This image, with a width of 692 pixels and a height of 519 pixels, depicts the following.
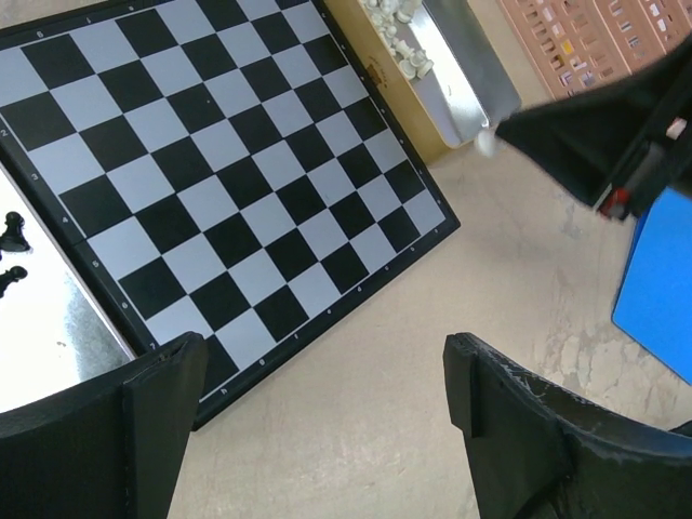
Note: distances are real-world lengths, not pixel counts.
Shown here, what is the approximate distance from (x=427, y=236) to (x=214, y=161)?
18.8cm

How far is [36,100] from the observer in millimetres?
298

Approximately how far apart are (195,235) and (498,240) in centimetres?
29.3

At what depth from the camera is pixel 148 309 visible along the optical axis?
303mm

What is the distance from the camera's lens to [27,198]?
0.939 feet

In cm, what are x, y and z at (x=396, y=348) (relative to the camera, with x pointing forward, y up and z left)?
(39.2, -7.6, -4.3)

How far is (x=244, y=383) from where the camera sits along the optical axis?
0.320 m

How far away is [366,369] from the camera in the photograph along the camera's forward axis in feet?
1.239

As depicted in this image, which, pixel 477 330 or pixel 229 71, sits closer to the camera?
pixel 229 71

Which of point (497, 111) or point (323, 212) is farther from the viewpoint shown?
point (497, 111)

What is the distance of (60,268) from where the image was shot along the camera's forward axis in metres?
0.298

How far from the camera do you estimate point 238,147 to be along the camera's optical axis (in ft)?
1.145

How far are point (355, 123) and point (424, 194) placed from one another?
86 millimetres

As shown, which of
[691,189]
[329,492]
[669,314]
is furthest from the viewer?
[669,314]

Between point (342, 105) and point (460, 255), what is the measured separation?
175 millimetres

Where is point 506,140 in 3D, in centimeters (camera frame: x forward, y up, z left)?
(30.2, 7.8, -10.5)

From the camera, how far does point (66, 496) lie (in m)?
0.075

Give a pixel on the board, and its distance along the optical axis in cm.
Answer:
(203, 173), 33.5 cm
